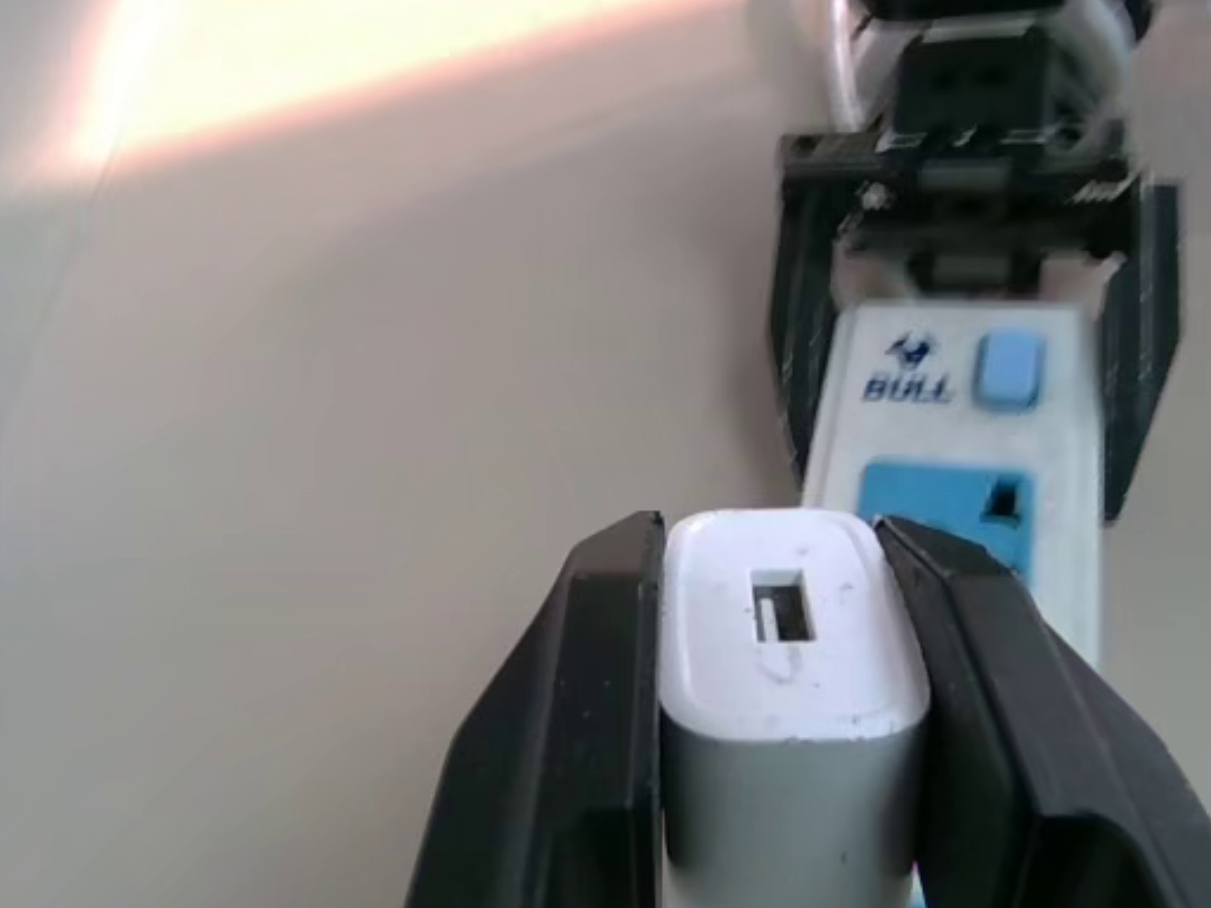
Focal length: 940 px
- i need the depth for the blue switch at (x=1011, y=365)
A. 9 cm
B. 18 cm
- B. 18 cm
